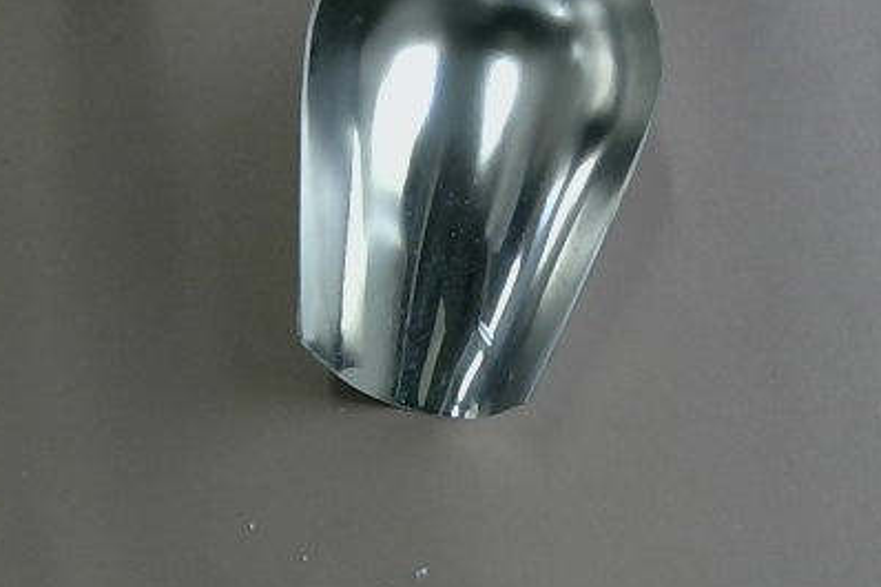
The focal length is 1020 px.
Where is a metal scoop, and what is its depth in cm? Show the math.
Pixel: (470, 202)
Edge pixels: (302, 95), (656, 102)
Size in pixels = √((656 − 302)² + (102 − 95)²) = 354 px
Physical size ≈ 9.6 cm
Depth = focal length × physical size ÷ size in pixels = 1020 × 9.6 ÷ 354 = 27.7 cm
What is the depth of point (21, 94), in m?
0.322
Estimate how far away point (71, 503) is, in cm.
31.0
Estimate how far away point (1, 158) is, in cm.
32.1
